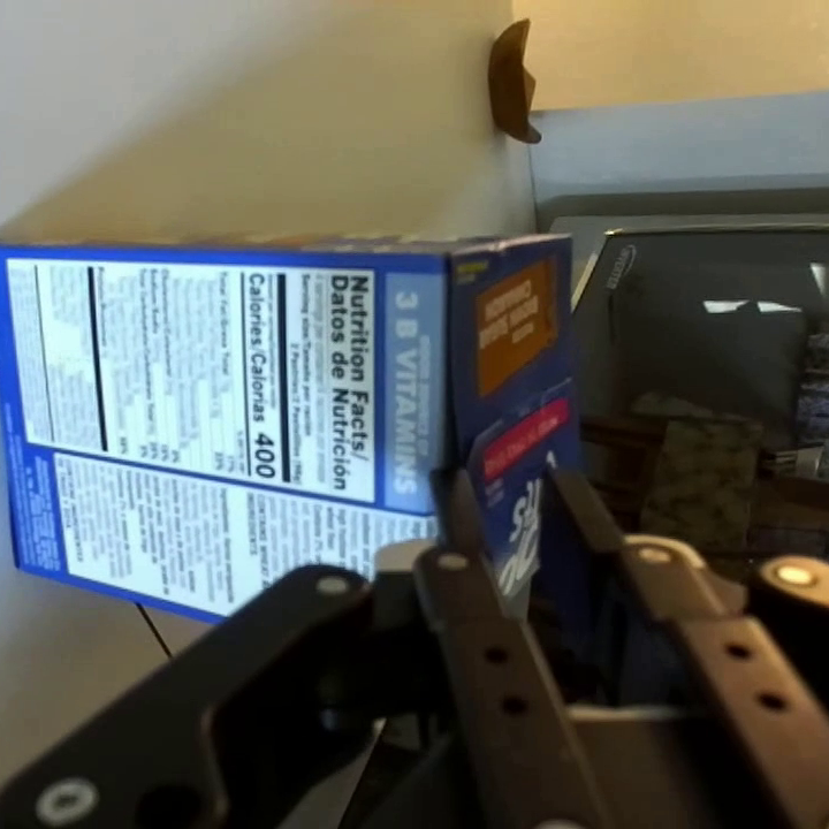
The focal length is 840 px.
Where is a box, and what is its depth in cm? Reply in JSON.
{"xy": [245, 381], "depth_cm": 19.1}
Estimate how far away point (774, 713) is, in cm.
8.7
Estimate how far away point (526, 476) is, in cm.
19.8
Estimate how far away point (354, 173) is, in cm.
39.1
